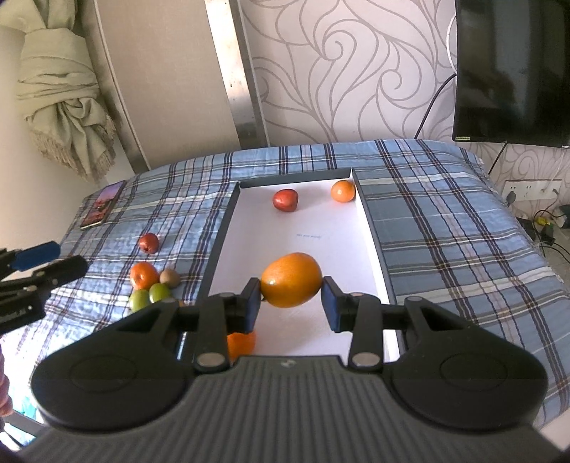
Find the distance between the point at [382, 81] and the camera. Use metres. 0.523 m
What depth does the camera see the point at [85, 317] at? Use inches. 10.7 in
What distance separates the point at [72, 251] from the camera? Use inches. 15.5 in
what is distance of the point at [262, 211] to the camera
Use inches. 15.0 in
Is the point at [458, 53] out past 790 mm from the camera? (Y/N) N
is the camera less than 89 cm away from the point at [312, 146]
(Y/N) Y
